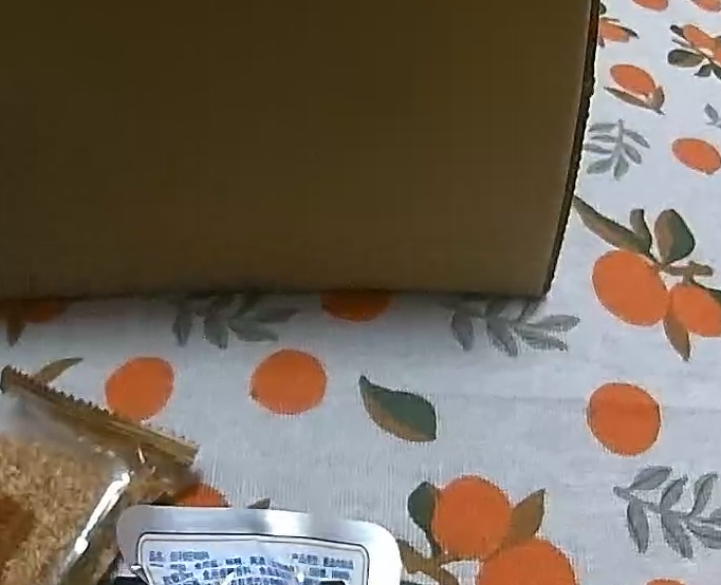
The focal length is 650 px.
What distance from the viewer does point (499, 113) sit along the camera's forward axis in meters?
0.13

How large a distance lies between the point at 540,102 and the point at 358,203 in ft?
0.17

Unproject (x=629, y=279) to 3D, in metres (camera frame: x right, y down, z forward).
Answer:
(0.083, -0.007, 0.189)

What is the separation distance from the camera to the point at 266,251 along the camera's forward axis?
17.4 centimetres

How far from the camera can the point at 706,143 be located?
0.755 feet

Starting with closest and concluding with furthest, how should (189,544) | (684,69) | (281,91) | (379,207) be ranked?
(189,544) < (281,91) < (379,207) < (684,69)

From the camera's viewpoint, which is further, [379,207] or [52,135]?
[379,207]

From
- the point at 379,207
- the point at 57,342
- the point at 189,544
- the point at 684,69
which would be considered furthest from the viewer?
the point at 684,69

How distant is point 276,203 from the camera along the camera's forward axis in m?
0.16

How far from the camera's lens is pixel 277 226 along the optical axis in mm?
165

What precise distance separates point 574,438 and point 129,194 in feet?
0.42

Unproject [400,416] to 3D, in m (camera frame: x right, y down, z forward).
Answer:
(0.010, 0.031, 0.164)

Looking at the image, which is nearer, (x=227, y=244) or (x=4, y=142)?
(x=4, y=142)

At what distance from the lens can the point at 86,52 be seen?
119mm

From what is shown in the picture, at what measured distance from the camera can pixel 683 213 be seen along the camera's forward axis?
0.21 meters

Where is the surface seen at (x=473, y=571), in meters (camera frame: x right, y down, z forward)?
(0.028, 0.062, 0.137)

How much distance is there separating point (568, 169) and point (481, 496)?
0.260ft

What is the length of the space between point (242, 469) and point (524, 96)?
11.0 cm

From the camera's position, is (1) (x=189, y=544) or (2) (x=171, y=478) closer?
(1) (x=189, y=544)

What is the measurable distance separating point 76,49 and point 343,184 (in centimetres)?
6.7

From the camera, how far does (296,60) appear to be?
0.406 feet

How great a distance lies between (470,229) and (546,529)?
7.4 cm

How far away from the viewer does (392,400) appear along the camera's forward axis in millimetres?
167
